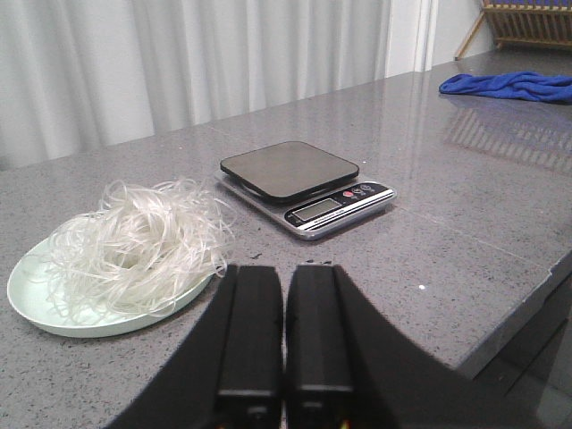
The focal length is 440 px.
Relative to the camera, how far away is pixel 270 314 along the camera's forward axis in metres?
0.09

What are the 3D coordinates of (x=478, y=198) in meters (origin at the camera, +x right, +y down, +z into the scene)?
(0.234, 0.005, 0.537)

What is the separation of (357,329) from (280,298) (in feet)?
0.07

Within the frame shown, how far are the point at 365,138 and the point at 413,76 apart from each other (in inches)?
20.20

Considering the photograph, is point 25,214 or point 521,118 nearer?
point 25,214

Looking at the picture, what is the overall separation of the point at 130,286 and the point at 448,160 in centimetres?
48.2

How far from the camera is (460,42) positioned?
131.6 centimetres

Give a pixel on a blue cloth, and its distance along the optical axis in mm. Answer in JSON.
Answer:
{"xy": [506, 85], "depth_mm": 956}

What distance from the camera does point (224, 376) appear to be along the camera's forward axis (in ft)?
0.24

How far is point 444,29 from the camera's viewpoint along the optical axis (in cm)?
123.8

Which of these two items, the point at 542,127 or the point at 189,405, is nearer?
the point at 189,405

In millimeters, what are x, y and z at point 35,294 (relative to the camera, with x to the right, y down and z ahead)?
(-223, 88, 392)

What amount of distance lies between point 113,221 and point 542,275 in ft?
1.27

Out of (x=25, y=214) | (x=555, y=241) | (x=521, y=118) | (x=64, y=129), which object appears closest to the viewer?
(x=555, y=241)

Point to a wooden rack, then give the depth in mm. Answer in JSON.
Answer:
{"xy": [526, 21], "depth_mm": 1343}

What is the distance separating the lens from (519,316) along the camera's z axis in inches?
14.63

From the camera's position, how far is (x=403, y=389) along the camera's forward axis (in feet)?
0.21

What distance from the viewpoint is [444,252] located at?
17.29 inches

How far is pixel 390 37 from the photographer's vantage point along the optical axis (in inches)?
44.01
